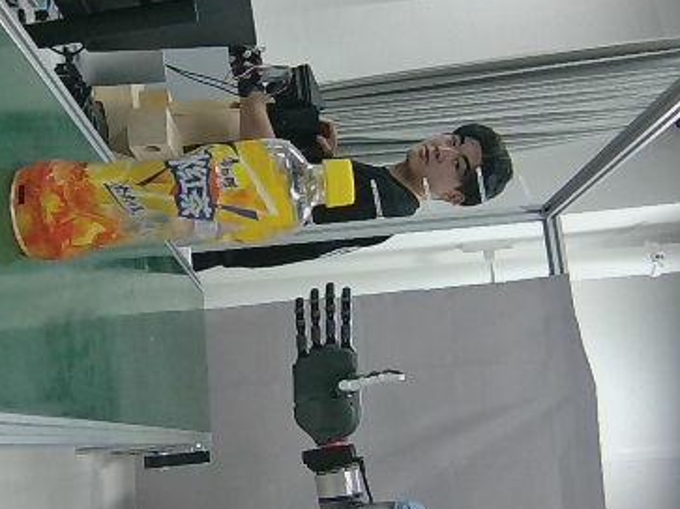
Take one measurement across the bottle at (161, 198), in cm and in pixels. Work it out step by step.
Actual span ≈ 24.2 cm
Edge pixels: (12, 212), (352, 181)
Apparent span = √((352 - 12)² + (212 - 181)²) = 341 px
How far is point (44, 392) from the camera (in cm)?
58.1
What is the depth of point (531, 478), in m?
1.72
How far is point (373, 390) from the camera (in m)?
1.79
